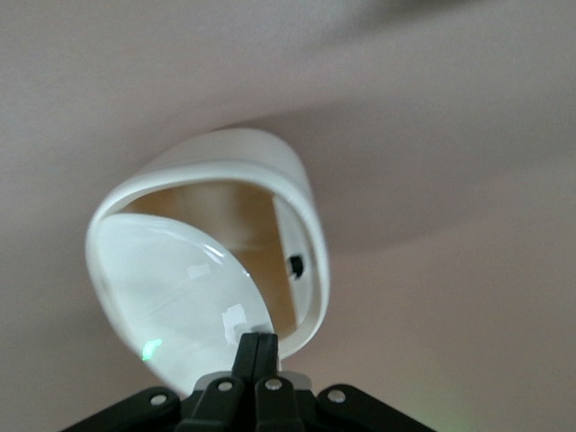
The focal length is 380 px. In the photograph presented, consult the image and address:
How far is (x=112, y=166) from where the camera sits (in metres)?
0.326

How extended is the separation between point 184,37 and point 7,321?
0.345 m

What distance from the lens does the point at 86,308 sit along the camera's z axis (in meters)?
0.387

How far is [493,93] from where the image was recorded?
301 mm

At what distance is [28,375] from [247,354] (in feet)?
1.404

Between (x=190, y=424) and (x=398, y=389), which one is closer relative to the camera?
(x=190, y=424)

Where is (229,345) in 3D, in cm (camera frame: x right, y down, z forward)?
(-3.3, 7.3, 21.2)

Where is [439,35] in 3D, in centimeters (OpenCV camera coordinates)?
(11.4, -13.7, 28.4)

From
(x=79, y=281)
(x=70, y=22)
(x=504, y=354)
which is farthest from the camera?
(x=504, y=354)

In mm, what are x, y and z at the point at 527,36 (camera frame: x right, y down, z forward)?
(181, -136, 285)

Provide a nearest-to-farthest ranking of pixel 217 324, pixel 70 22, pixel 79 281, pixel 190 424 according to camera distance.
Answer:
pixel 190 424
pixel 217 324
pixel 70 22
pixel 79 281

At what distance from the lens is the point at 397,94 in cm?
30.2

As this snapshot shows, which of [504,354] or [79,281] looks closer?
[79,281]

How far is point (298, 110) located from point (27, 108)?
8.74 inches

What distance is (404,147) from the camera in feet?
1.047

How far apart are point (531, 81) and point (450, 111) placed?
0.065m

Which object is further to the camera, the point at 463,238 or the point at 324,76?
the point at 463,238

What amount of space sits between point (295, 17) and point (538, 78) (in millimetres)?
196

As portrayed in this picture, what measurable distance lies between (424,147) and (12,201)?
1.208 feet

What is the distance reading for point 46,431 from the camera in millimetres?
461

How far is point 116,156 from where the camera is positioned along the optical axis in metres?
0.323

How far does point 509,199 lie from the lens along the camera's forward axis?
0.338 m

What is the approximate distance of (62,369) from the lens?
421mm
